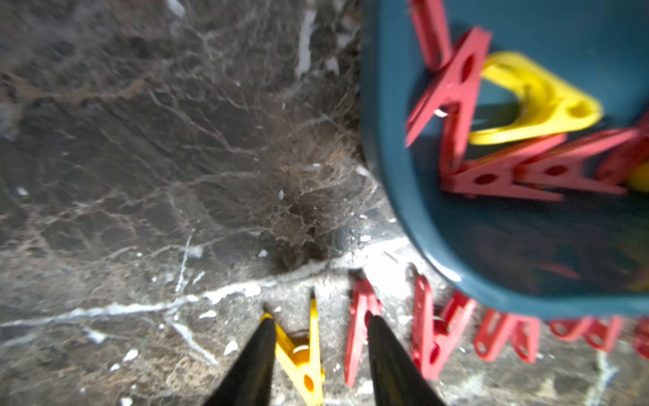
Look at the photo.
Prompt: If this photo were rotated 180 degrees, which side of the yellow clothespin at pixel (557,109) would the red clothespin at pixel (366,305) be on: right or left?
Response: right

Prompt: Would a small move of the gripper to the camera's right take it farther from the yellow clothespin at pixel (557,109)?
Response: no

